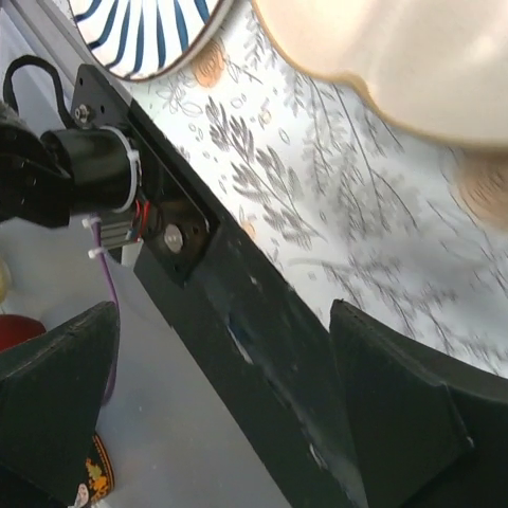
* **the striped plate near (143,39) left or right of hand:** Left.
